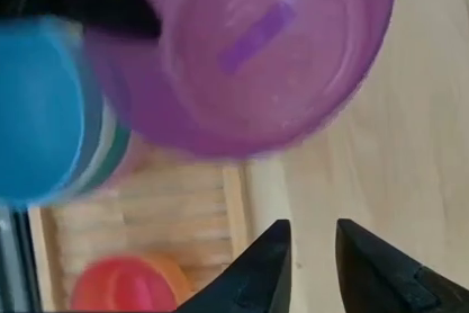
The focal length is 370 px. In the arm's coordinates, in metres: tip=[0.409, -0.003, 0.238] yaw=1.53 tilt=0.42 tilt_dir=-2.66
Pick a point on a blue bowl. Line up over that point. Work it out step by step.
Blue bowl: at (18, 92)
Going straight down, the gripper lands at: (354, 197)
Offset right in the picture ≈ -0.282 m
Offset up in the picture ≈ 0.093 m
Picture right, in the arm's axes = (cos(yaw), sin(yaw)) = (cos(1.53), sin(1.53)) = (0.041, 0.999)
Picture up, in the arm's axes = (-sin(yaw), cos(yaw)) = (-0.999, 0.041)
Move = offset right · picture right + offset up · picture up = -0.282 · (0.041, 0.999) + 0.093 · (-0.999, 0.041) = (-0.104, -0.278) m
Goal = tip + move = (0.409, -0.003) + (-0.104, -0.278) = (0.305, -0.281) m
Length of the move = √((-0.104)² + (-0.278)²) = 0.297 m
Lined up before the move (within 0.02 m)? 0.297 ≥ 0.02, so no
